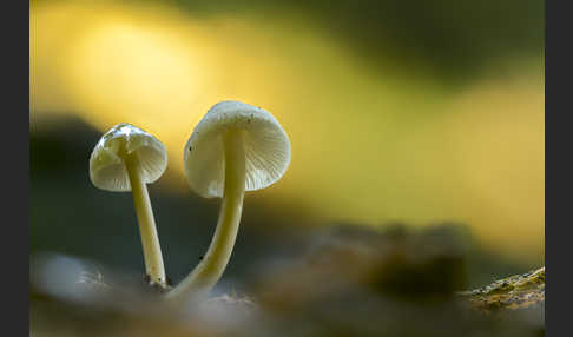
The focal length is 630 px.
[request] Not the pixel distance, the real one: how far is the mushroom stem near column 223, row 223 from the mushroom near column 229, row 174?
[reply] Around 10 millimeters, point to point.
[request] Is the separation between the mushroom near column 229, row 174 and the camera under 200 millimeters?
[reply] yes
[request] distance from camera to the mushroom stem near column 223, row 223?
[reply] 126 millimeters from the camera.
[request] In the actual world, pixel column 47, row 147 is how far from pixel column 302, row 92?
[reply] I'd say 58 millimeters.
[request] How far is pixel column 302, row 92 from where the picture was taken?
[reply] Maybe 148 millimeters.
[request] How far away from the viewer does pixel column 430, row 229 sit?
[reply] The depth is 137 millimeters.
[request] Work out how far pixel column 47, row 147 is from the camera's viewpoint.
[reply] Looks like 133 millimeters.
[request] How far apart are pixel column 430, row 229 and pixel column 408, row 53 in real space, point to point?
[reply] Around 41 millimeters, point to point.
